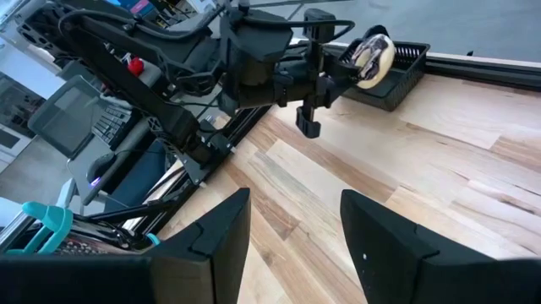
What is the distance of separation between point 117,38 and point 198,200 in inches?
14.54

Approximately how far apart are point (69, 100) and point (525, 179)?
1993 mm

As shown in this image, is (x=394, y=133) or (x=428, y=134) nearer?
(x=428, y=134)

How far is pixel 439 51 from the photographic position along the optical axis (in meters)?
1.65

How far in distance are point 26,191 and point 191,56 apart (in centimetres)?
513.5

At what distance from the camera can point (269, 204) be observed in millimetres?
491

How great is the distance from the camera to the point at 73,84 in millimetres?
1642

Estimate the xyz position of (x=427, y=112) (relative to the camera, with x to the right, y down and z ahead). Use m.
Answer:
(0.235, -0.061, 0.411)

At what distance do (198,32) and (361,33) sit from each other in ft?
7.19

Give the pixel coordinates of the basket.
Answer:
[402,72]

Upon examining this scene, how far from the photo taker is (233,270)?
0.257 feet

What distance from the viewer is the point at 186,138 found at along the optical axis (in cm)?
59.3

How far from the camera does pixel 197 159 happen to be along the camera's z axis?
633mm

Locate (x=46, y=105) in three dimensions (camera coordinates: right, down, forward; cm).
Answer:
(-130.2, -27.5, 158.0)

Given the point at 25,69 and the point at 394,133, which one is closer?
the point at 394,133

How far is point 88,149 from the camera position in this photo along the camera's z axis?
1.19m

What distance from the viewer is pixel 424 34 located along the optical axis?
5.902 feet

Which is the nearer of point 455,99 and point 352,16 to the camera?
point 455,99
